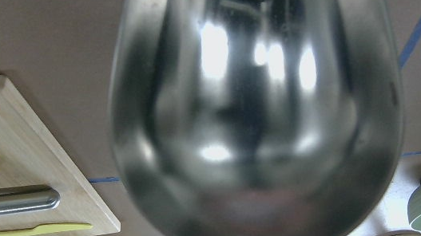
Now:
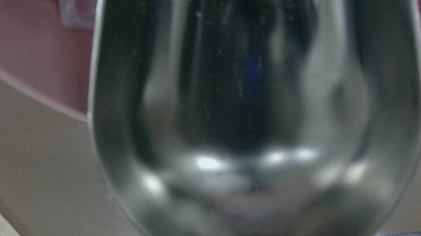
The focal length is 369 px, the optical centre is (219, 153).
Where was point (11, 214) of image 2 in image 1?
[48, 119]
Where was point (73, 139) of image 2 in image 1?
[101, 37]
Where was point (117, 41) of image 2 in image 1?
moved
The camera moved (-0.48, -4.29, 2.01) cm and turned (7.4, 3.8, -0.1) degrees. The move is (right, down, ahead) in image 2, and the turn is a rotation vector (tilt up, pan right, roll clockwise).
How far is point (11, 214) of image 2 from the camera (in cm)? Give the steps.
In image 1: (48, 119)
Lens distortion: small
With the camera's turn undone = (48, 119) rotated by (-7.4, -3.8, 0.1) degrees = (18, 166)
Parallax in y = 166 - 214 = -48 px
Pixels from centre = 166 - 153 = 13 px
Depth = (focal length · move down - pixels from centre · move ahead) / parallax = (369 · (-4.29) - 13 · 2.01) / (-48) = (-1583.01 - 26.13) / (-48) = -1609.14 / (-48) = 33.5 cm
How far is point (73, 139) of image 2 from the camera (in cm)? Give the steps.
In image 1: (101, 37)
Lens distortion: small
With the camera's turn undone = (101, 37) rotated by (-7.4, -3.8, 0.1) degrees = (78, 85)
Parallax in y = 85 - 139 = -54 px
Pixels from centre = 85 - 153 = -68 px
Depth = (focal length · move down - pixels from centre · move ahead) / parallax = (369 · (-4.29) - (-68) · 2.01) / (-54) = (-1583.01 - (-136.68)) / (-54) = -1446.33 / (-54) = 26.8 cm
